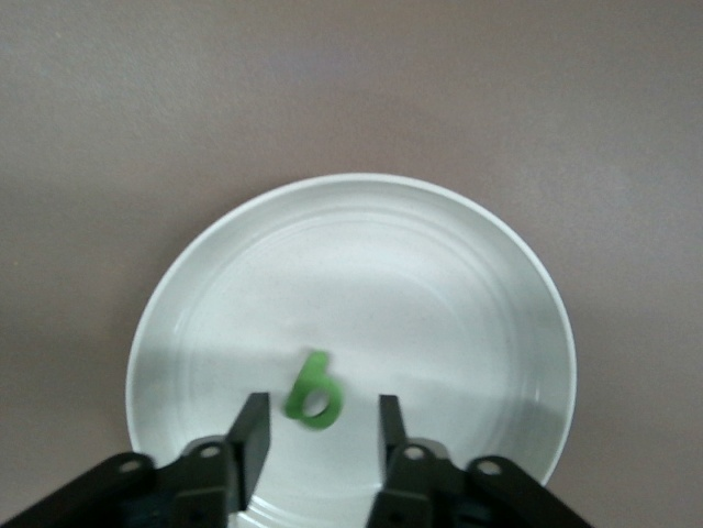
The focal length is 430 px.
fingertips to the beige plate seen at (462, 287) (mm) = 62 right, 45 up, 42 forward
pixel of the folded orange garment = no folded orange garment visible
